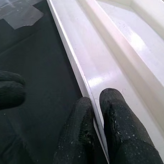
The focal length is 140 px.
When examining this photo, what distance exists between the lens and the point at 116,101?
0.075 m

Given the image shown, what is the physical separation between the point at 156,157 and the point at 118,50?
0.508 ft

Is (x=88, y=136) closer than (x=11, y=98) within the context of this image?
Yes

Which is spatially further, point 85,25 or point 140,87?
point 85,25

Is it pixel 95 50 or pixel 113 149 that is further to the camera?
pixel 95 50

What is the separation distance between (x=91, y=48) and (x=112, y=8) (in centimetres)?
12.1

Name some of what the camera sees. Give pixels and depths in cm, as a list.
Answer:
- white tabletop (120, 51): 18.6 cm

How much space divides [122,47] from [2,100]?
149mm

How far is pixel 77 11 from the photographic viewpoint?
0.256m

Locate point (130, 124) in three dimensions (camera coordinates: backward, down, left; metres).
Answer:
(-0.062, 0.018, -0.021)

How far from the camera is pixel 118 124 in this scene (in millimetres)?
62

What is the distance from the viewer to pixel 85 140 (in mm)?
61

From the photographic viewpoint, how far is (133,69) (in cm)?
16.7

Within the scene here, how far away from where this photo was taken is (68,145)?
0.193 ft

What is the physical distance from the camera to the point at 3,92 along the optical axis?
94 mm

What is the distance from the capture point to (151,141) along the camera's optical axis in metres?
0.059

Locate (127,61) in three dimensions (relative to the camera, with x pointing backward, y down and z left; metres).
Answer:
(-0.175, -0.025, -0.056)

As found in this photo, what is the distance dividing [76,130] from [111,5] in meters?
0.278
